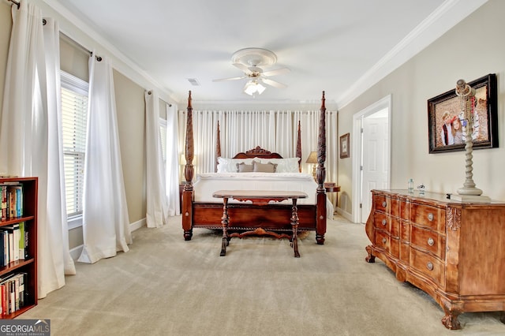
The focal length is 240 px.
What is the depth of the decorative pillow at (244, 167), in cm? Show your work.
Edges: (236, 167), (253, 167)
True size ≈ 38.0 cm
Size in the image = 253 - 236 = 17 px
Depth = focal length × true size / size in the image = 240 × 38.0 / 17 = 536.5 cm
